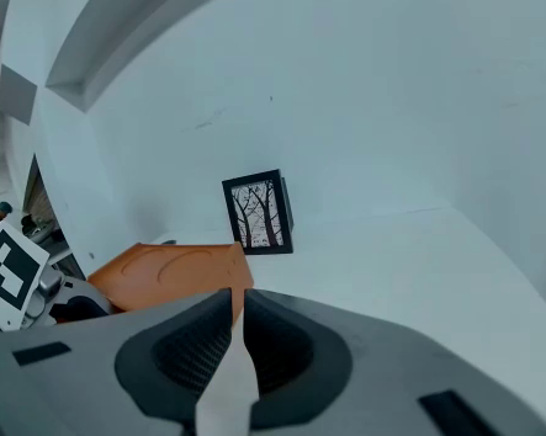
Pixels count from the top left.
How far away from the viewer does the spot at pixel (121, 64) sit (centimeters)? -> Around 38.9 centimeters.
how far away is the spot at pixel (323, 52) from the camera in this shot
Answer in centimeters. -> Somewhere near 29.8 centimeters.
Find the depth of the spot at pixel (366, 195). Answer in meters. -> It's roughly 0.397 meters from the lens.
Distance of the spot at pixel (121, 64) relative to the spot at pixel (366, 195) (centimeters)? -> Somewhere around 86.9 centimeters.
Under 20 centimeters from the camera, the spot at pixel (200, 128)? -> No.
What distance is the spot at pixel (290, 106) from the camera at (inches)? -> About 14.2 inches from the camera.
